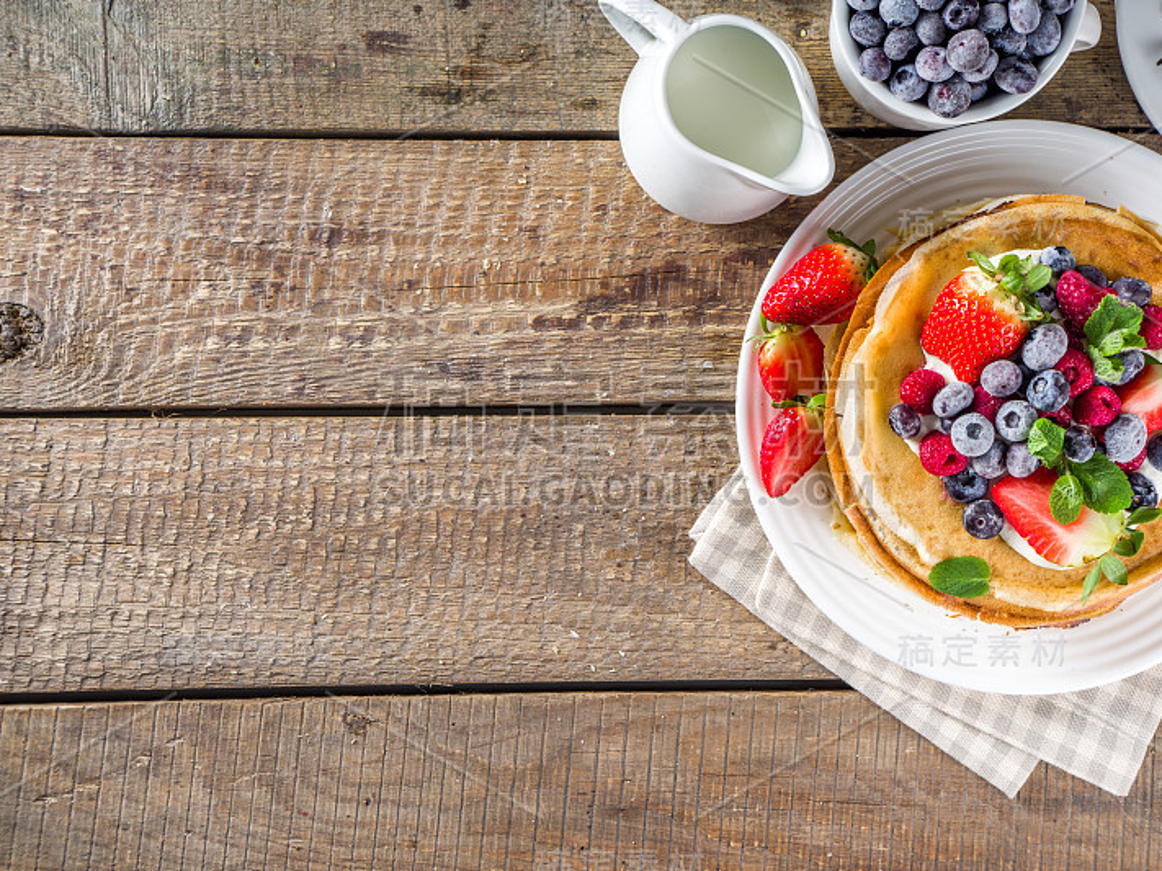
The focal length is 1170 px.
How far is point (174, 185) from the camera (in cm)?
53.6
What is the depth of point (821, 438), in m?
0.49
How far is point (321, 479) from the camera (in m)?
0.54
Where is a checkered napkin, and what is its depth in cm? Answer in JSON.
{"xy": [934, 705], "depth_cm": 52.9}
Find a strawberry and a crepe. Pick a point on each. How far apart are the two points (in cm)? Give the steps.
Strawberry: pixel (1045, 525), depth ~ 44.1 cm
Crepe: pixel (919, 497), depth ~ 47.4 cm
Offset in the image plane ~ 4.0 cm
Depth offset = 47.4 - 44.1 = 3.3 cm
Total distance = sqrt(offset in the image plane**2 + depth offset**2) = sqrt(4.0**2 + 3.3**2) = 5.2 cm
